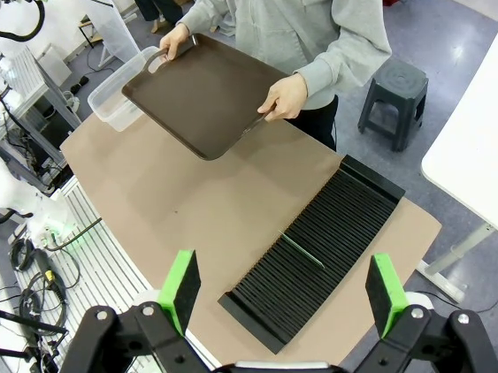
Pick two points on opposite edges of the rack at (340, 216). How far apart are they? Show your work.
Real size ≈ 17.7 cm
Edges: (287, 227), (344, 277)
Size in pixels = √((344 - 287)² + (277 - 227)²) = 76 px
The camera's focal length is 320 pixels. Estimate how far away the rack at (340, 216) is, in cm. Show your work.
Distance = focal length × real size / size in pixels = 320 × 17.7 / 76 = 74.5 cm
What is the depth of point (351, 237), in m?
0.71
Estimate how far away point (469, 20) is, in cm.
234.5
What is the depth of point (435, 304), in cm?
134.8
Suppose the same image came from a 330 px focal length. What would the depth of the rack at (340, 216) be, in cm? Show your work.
Distance = focal length × real size / size in pixels = 330 × 17.7 / 76 = 76.9 cm
